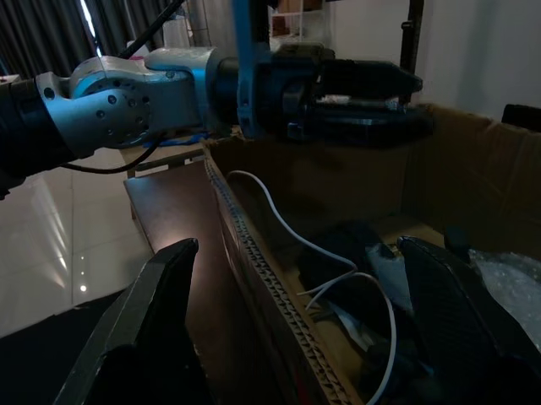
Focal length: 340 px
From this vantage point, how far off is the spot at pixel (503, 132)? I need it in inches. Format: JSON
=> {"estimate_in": 13.2}
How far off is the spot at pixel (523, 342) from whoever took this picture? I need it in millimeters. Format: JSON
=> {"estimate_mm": 65}
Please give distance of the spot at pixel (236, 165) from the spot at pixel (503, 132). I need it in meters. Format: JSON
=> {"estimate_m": 0.267}
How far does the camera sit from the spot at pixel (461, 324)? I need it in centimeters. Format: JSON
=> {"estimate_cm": 7.5}
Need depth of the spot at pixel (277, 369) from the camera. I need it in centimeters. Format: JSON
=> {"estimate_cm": 27.9}
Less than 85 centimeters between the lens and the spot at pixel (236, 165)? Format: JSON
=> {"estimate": true}
